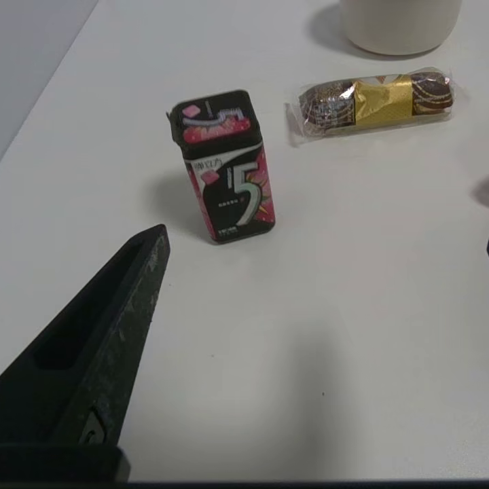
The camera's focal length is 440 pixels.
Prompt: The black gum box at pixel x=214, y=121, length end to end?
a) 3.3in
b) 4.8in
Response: a) 3.3in

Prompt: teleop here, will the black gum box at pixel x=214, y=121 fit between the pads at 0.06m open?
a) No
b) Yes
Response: b) Yes

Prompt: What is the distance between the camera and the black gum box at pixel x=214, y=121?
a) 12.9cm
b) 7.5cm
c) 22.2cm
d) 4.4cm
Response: c) 22.2cm

